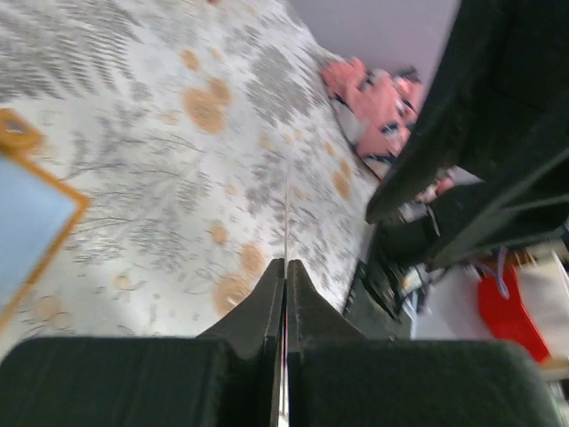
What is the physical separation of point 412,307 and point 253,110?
0.330 meters

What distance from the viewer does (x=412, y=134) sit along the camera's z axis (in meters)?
0.187

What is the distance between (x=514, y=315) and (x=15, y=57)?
2.704 feet

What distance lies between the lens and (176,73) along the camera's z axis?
0.338m

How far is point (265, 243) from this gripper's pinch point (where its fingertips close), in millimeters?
192

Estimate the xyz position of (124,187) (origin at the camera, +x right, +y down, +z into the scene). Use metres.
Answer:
(-0.105, -0.017, 0.254)

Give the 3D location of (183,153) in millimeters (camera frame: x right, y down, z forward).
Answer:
(-80, -48, 306)

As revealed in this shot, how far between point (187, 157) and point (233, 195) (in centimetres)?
5.1

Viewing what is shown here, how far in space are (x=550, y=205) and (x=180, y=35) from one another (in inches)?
13.17

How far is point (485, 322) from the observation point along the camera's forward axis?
2.452 feet

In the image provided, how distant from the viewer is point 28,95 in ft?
0.751

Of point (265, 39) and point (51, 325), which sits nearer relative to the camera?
point (51, 325)

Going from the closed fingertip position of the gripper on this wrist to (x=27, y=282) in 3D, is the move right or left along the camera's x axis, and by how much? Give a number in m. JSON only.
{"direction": "left", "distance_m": 0.128}

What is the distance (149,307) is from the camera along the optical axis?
23.4cm

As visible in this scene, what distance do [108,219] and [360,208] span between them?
35.1 cm

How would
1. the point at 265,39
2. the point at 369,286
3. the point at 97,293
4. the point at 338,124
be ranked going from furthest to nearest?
1. the point at 338,124
2. the point at 265,39
3. the point at 369,286
4. the point at 97,293

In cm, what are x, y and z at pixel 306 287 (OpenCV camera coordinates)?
(0.6, 2.1, 10.9)

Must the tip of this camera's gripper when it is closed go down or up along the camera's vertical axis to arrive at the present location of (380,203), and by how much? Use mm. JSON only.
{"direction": "up", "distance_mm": 25}

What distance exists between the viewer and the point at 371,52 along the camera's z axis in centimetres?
66.9

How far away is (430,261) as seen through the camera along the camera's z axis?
16.7 centimetres

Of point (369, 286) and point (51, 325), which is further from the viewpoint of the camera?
point (369, 286)

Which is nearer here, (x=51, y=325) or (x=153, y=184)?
(x=51, y=325)

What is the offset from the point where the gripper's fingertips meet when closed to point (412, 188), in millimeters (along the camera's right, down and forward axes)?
(65, -33, 48)

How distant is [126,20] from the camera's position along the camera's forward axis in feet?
1.040

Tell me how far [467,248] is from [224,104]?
27.4 centimetres

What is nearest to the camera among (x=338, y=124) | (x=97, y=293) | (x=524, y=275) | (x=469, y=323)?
(x=97, y=293)

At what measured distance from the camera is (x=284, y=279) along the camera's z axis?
0.118 meters
